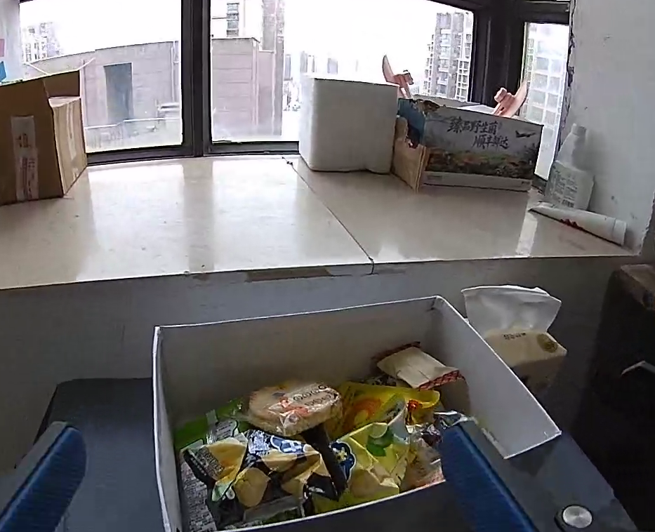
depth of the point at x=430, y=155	777 mm.
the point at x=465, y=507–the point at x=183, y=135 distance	927 mm.
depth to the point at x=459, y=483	100 mm.
